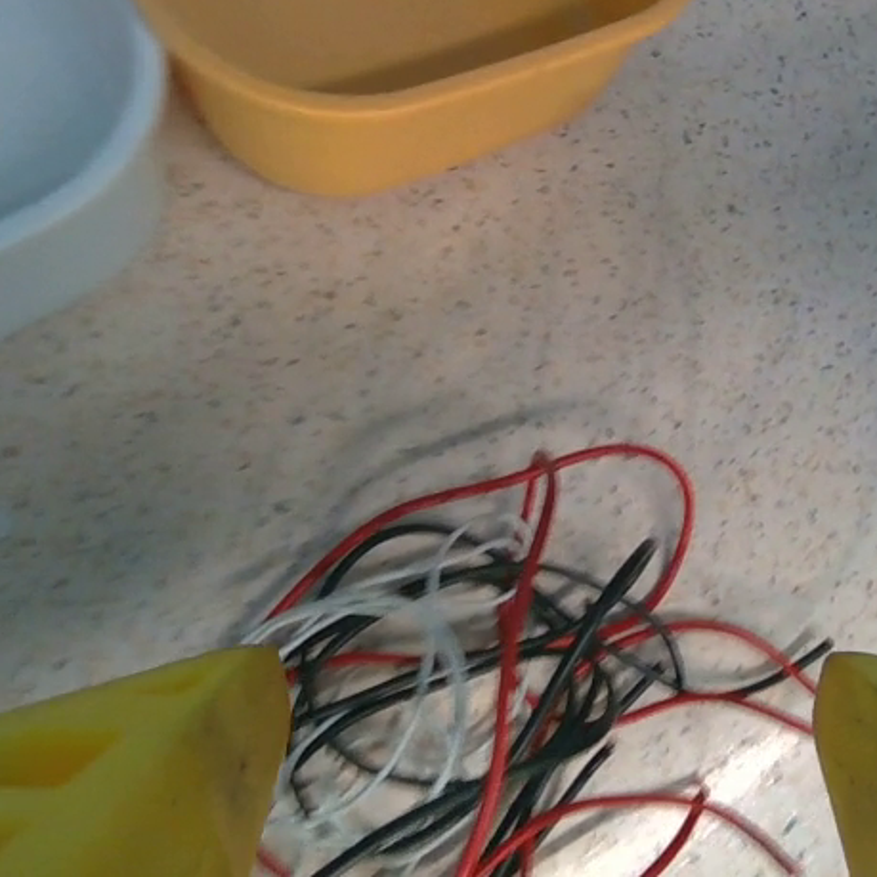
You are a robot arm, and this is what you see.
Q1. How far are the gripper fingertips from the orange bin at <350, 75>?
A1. about 22.1 cm

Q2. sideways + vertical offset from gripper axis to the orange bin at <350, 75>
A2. 6.7 cm to the left and 6.2 cm up

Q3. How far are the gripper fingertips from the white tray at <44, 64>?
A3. about 24.1 cm

